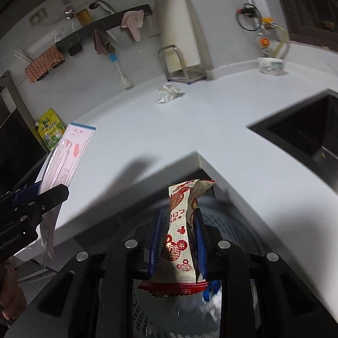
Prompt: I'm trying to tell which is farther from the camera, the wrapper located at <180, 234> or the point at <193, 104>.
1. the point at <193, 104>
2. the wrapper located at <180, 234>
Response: 1.

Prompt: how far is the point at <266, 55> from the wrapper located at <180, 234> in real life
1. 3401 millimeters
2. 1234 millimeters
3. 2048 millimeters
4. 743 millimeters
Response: 4.

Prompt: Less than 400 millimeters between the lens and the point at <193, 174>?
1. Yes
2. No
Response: 1.

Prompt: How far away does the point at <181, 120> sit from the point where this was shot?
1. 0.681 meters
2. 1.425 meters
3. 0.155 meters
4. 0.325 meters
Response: 4.

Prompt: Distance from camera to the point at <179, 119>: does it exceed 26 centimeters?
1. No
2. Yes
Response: 2.

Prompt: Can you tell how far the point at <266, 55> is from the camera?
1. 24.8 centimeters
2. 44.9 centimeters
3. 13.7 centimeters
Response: 2.

